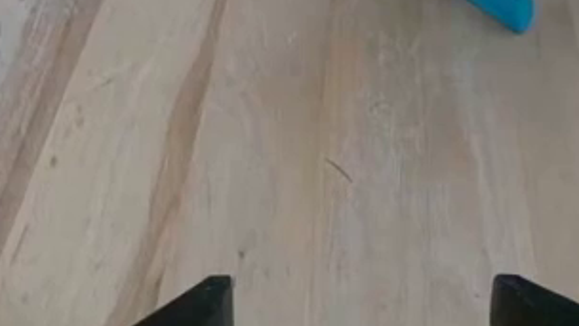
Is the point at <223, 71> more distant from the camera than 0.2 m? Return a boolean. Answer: True
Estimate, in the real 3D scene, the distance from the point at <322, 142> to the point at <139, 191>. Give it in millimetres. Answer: 74
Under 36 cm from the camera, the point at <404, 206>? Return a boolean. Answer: True
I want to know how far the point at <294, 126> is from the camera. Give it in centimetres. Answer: 24.2
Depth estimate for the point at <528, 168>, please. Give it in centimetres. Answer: 26.8
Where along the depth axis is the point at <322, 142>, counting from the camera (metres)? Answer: 0.242
